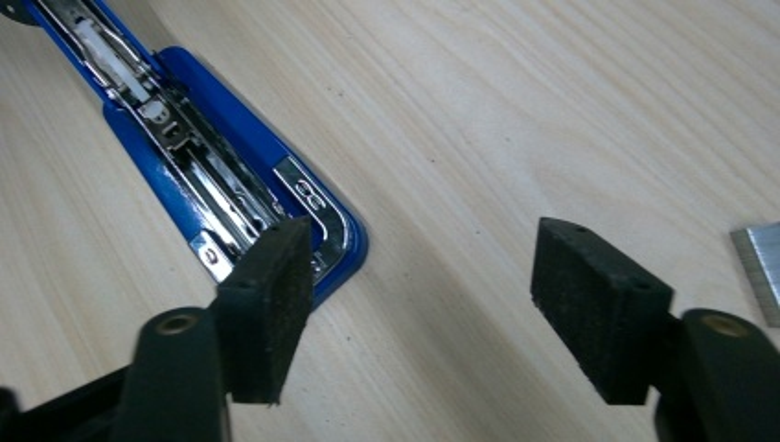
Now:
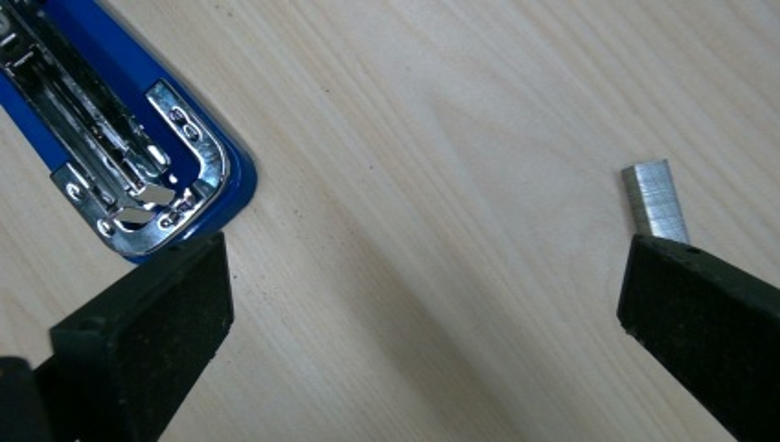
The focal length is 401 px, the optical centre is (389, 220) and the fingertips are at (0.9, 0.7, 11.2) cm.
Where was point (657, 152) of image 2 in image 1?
[766, 214]
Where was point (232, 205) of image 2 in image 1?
[347, 269]
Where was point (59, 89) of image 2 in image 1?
[207, 167]
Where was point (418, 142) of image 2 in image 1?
[522, 208]
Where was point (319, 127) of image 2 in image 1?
[426, 195]
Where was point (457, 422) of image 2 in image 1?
out of view
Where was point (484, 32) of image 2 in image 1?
[578, 104]
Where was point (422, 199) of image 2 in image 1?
[528, 262]
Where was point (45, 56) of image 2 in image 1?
[194, 139]
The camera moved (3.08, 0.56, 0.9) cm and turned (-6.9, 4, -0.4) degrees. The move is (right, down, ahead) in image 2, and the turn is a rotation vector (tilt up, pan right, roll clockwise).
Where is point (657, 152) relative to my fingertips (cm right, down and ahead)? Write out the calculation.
In image 1: (766, 214)
Lens distortion: small
Corrected for the turn = (766, 214) rotated by (6.9, -4, 0.4) degrees = (719, 170)
Parallax in x = 719 - 657 = 62 px
Pixels from centre = 719 - 389 = 330 px
Depth = (focal length * move right - pixels from centre * move ahead) / parallax = (401 * 3.08 - 330 * 0.9) / 62 = (1235.08 - 297) / 62 = 938.08 / 62 = 15.1 cm
Right of the camera = (x - centre x) * depth / focal length = (657 - 389) * 15.1 / 401 = 10.1 cm
Down from the camera = (y - centre y) * depth / focal length = (152 - 220) * 15.1 / 401 = -2.6 cm
From the fingertips = (right, down, depth) - fingertips = (10.1, -2.6, 15.1) - (0.9, 0.7, 11.2) = (9.2, -3.3, 3.9) cm
Between the fingers? no
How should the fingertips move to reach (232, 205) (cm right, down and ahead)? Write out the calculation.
In image 1: (347, 269)
Lens distortion: small
Corrected for the turn = (347, 269) rotated by (6.9, -4, 0.4) degrees = (319, 220)
Parallax in x = 319 - 232 = 87 px
Pixels from centre = 319 - 389 = -70 px
Depth = (focal length * move right - pixels from centre * move ahead) / parallax = (401 * 3.08 - (-70) * 0.9) / 87 = (1235.08 - (-63)) / 87 = 1298.08 / 87 = 14.9 cm
Right of the camera = (x - centre x) * depth / focal length = (232 - 389) * 14.9 / 401 = -5.8 cm
Down from the camera = (y - centre y) * depth / focal length = (205 - 220) * 14.9 / 401 = -0.6 cm
From the fingertips = (right, down, depth) - fingertips = (-5.8, -0.6, 14.9) - (0.9, 0.7, 11.2) = (-6.7, -1.3, 3.7) cm
Between the fingers? no
